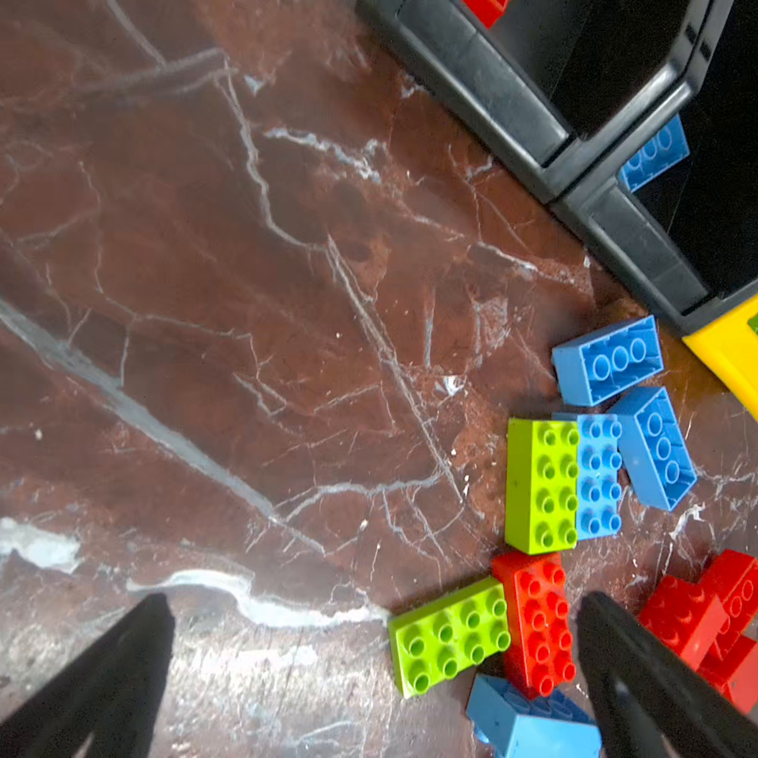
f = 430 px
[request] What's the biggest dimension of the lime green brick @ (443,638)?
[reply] It comes to about 6.2 centimeters.
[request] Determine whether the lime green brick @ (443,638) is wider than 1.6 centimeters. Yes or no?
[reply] yes
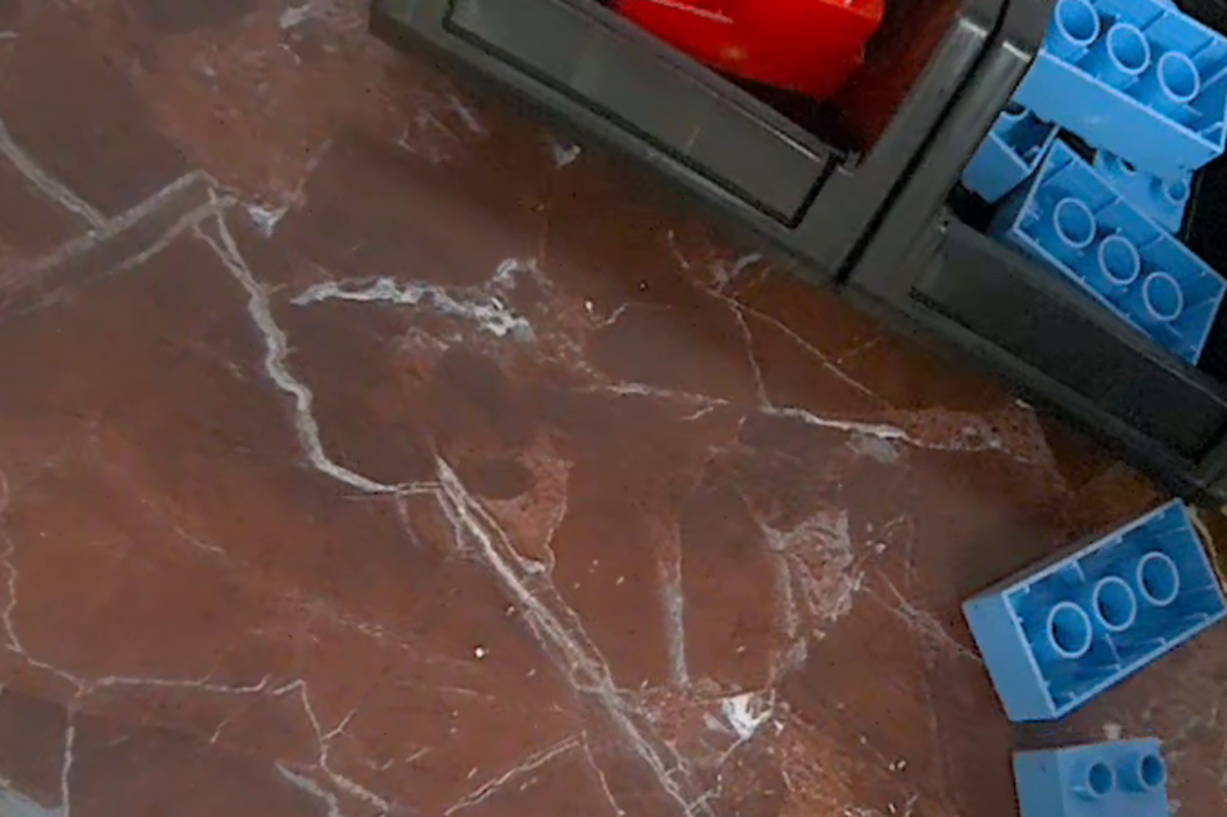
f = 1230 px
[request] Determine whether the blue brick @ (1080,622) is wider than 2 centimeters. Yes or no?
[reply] yes
